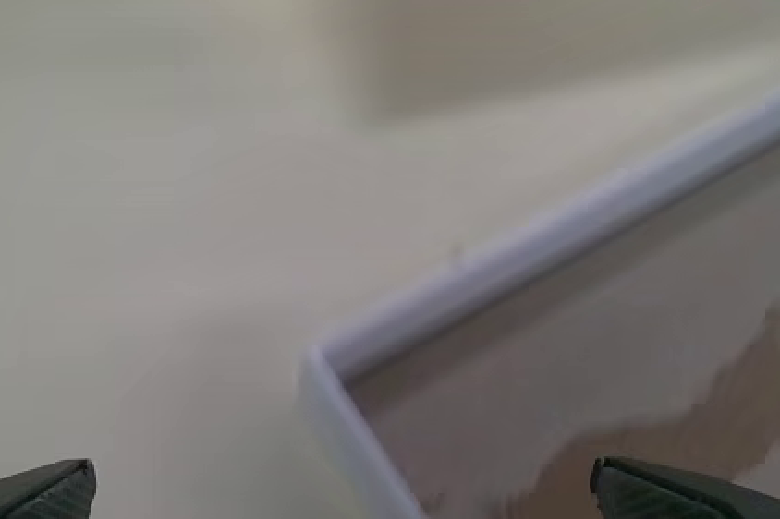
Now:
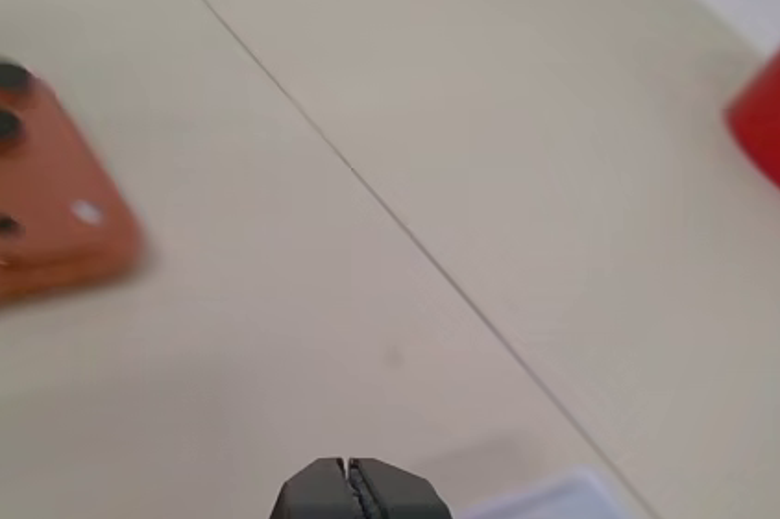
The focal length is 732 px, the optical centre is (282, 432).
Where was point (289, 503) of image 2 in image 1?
on the gripper
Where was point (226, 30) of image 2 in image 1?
out of view
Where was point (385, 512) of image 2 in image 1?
on the gripper
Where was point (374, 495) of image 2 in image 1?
on the gripper
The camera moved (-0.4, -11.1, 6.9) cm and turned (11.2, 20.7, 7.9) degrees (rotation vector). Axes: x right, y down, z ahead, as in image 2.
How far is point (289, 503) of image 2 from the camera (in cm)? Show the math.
Same point in image 1: it moves with the camera, so can't triangulate
Estimated depth ≈ 7.8 cm
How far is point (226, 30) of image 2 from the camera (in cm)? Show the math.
Same point in image 1: out of view, so can't triangulate
Estimated depth ≈ 26.5 cm
